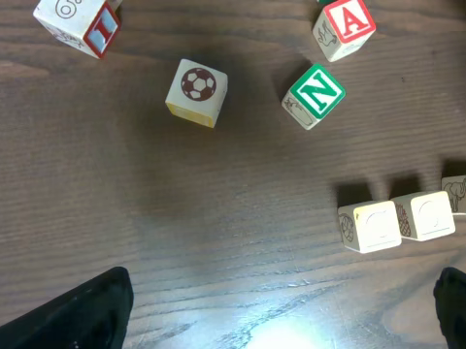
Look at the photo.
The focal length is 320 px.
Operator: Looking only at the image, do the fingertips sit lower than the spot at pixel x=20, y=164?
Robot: yes
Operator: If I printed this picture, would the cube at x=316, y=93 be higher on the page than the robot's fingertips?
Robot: yes
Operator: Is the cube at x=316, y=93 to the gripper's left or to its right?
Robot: right
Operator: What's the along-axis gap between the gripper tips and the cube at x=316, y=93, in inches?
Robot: 5.5
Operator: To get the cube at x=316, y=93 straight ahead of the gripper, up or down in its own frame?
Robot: up
